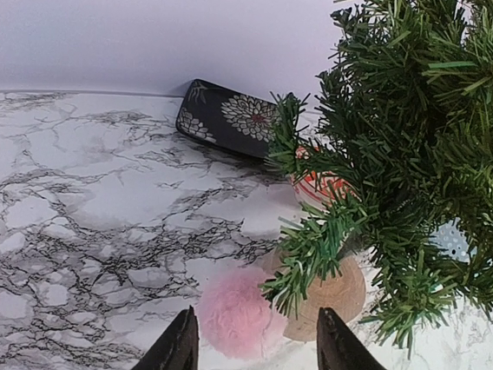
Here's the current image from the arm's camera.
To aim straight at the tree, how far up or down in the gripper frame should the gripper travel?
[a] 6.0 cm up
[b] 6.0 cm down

a

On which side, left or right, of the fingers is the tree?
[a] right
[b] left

a

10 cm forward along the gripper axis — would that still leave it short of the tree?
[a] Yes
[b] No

b

